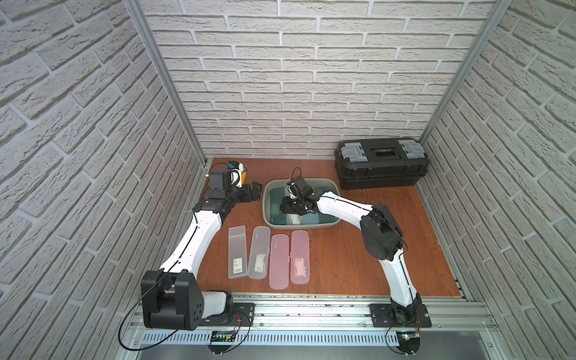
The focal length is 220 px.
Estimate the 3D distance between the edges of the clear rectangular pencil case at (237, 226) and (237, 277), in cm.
21.0
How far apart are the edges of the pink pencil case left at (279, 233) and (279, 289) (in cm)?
22.0
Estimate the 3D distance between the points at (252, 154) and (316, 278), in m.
0.744
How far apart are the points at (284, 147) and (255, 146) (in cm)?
16.2
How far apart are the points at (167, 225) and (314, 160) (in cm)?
79.1
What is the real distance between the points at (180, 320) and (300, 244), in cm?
55.3
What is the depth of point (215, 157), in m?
1.267
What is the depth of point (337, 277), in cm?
84.3
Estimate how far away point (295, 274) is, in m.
0.833
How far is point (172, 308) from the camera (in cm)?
42.1
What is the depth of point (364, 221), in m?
0.560
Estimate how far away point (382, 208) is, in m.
0.579
